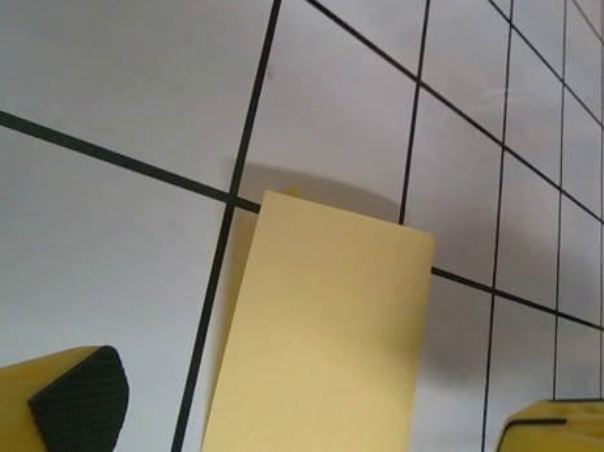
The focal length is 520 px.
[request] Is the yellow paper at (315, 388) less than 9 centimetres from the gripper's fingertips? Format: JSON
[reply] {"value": false}
